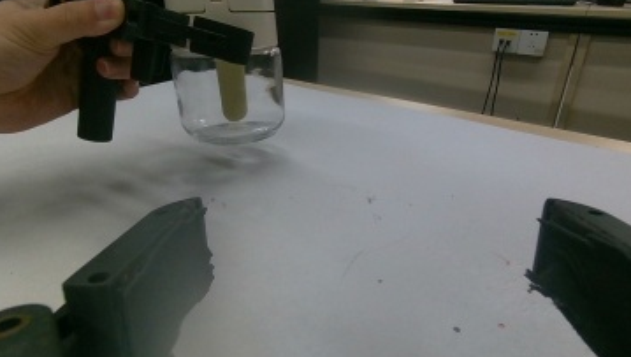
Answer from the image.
the point at (x=514, y=167)-the point at (x=533, y=236) closer to camera = point at (x=533, y=236)
depth of the point at (x=394, y=299) (inches) = 8
the point at (x=542, y=39) depth (inches) = 49
distance between the point at (x=514, y=167) and the point at (x=243, y=21) (inches) = 10
measured depth of the point at (x=99, y=243) (inches) = 10
depth of the point at (x=243, y=21) (inches) = 11
